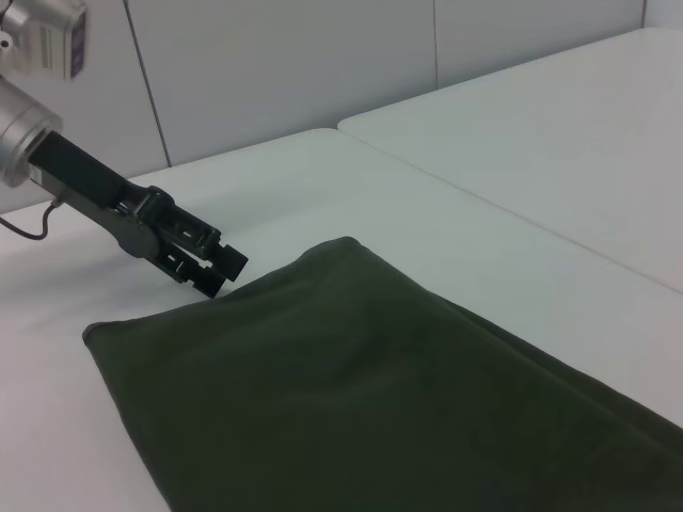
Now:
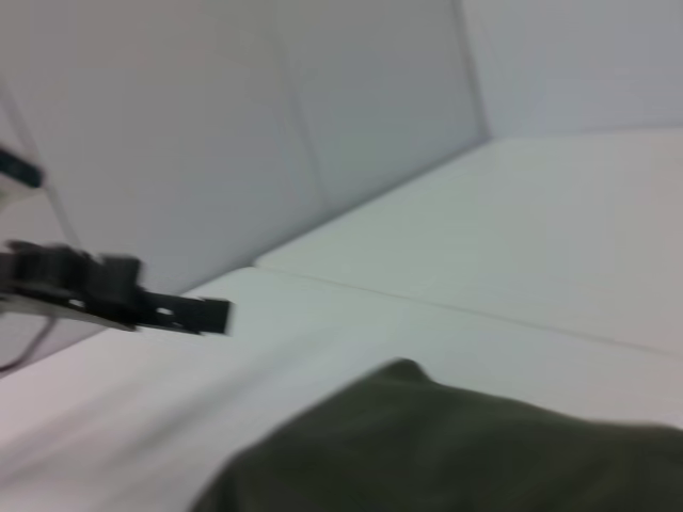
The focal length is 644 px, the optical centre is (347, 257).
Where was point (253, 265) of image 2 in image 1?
[336, 126]
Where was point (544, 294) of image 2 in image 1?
out of view
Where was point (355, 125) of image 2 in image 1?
out of view
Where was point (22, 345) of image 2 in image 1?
hidden
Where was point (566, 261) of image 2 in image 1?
out of view
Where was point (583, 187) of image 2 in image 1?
out of view
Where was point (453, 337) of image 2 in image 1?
[565, 282]
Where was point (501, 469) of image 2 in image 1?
[611, 493]
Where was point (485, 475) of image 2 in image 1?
[589, 495]
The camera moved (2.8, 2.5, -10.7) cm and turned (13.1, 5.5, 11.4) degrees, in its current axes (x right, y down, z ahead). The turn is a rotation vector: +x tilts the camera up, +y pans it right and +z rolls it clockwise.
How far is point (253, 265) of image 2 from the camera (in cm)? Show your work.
Same point in image 1: (336, 126)
Lens distortion: small
Corrected for the turn = (336, 126) rotated by (-13.1, -5.5, -11.4) degrees = (264, 285)
Shift in y = 285 - 265 = 20 px
Pixels from centre = 285 - 257 = 28 px
Depth = (focal length * move down - pixels from centre * move ahead) / shift = (644 * 2.5 - 28 * (-10.7)) / 20 = (1610 - (-299.6)) / 20 = 1909.6 / 20 = 95.5 cm
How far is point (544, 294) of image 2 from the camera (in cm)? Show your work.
Same point in image 1: out of view, so can't triangulate
Depth by eye: about 59.1 cm
